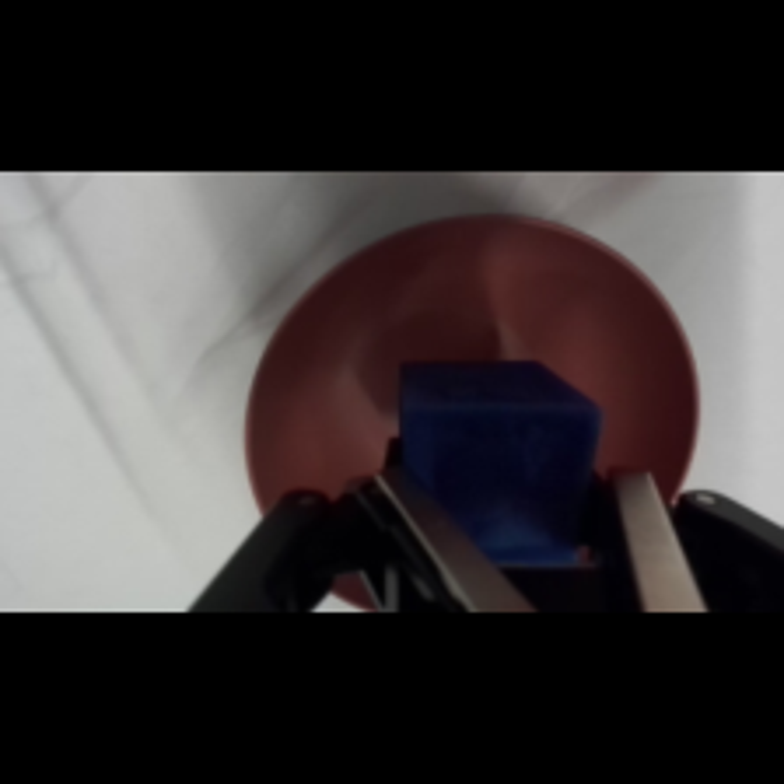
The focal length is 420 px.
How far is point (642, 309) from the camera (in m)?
0.156
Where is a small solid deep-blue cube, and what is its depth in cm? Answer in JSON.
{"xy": [509, 449], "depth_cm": 11.8}
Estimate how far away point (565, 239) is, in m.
0.145
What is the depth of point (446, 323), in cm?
20.2
